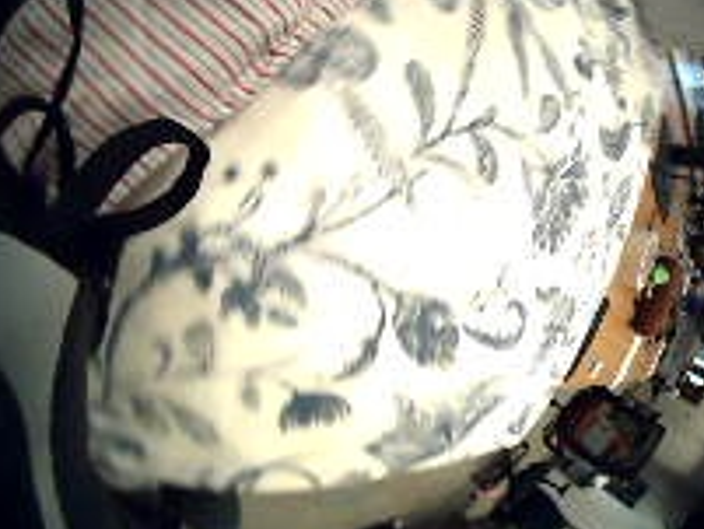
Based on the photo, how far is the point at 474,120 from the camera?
0.364 ft

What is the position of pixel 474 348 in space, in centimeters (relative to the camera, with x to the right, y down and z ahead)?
(7.5, 5.3, 15.3)

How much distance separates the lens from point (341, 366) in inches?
4.98

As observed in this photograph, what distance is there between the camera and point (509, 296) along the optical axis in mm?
150

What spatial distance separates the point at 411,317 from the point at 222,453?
12.4 cm

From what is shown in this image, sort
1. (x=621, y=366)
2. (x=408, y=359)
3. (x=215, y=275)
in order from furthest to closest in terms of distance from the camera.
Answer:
(x=621, y=366)
(x=408, y=359)
(x=215, y=275)

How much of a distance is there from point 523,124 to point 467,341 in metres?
0.13

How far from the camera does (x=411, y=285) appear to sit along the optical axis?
126 mm

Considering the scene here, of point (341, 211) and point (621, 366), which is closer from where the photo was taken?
point (341, 211)

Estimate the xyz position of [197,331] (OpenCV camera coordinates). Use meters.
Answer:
(-0.063, 0.026, 0.103)

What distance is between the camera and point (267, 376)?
117 mm

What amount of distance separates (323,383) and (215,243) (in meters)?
0.08

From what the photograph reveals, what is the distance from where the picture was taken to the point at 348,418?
0.14 meters

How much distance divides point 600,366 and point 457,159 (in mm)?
581

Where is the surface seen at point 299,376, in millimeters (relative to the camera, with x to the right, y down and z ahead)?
(-26, 51, 121)

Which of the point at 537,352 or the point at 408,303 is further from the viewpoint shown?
the point at 537,352

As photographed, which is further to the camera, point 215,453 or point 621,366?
point 621,366

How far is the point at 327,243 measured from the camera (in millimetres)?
109

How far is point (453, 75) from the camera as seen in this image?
0.10 metres

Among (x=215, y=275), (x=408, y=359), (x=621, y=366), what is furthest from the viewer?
(x=621, y=366)

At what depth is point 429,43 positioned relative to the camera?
0.10 metres

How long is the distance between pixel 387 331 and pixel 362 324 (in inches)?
0.55

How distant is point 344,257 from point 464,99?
9.1cm
